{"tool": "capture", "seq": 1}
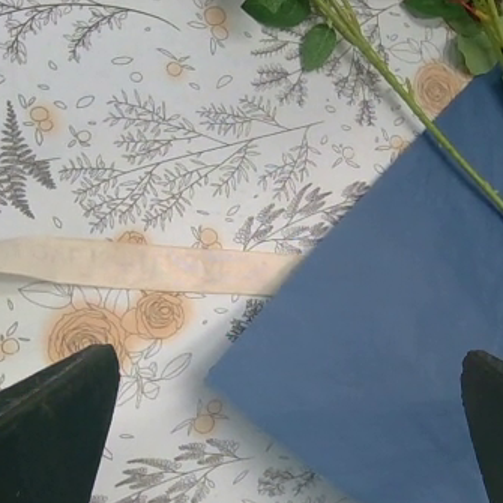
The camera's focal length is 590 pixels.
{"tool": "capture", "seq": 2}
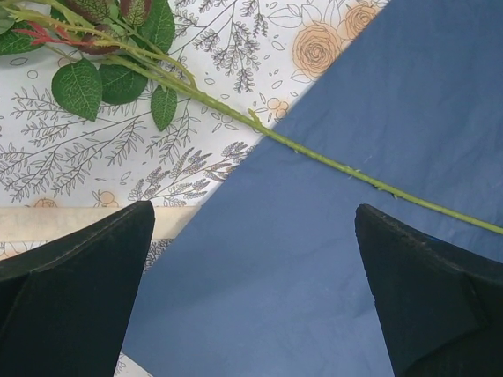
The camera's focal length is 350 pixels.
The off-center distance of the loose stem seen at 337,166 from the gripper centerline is 6.5 cm right.
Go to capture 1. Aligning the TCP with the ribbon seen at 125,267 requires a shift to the left.
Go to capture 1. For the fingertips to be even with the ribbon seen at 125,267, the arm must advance 13.3 cm.
